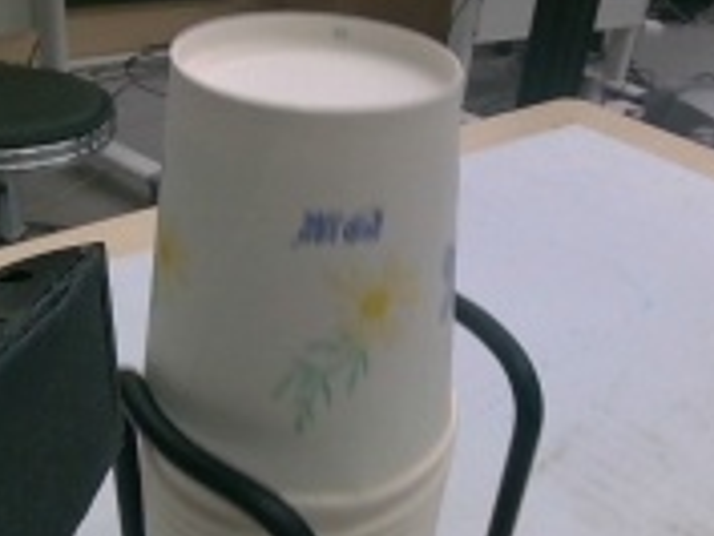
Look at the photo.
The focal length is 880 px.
Is point (167, 388) or is point (163, 62) the farther one from the camera?
Answer: point (163, 62)
How far away from the viewer does point (534, 175) sit?
Answer: 0.631 m
How far do you reckon point (478, 30) is from point (526, 207)?
Answer: 1.841 m
Need the closer of point (478, 30) and point (703, 255) to the camera.
Answer: point (703, 255)
